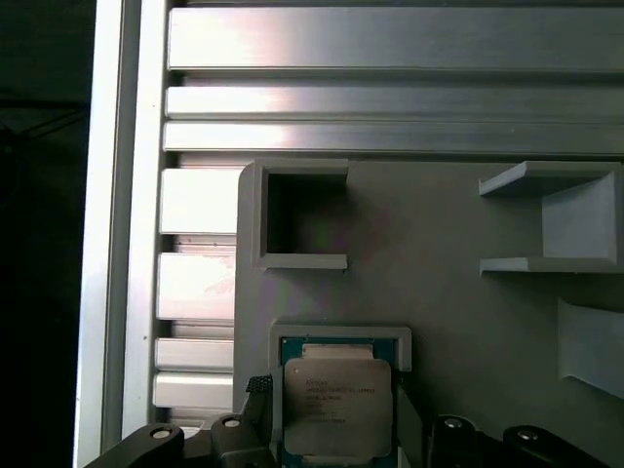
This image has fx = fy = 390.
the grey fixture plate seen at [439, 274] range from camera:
0.170 meters
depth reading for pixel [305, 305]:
0.171 meters
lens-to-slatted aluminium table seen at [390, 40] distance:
0.183 meters
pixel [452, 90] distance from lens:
0.182 meters
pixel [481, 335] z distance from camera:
0.167 meters
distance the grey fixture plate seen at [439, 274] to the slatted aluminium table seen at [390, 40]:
0.112 meters
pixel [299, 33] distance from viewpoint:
0.185 meters
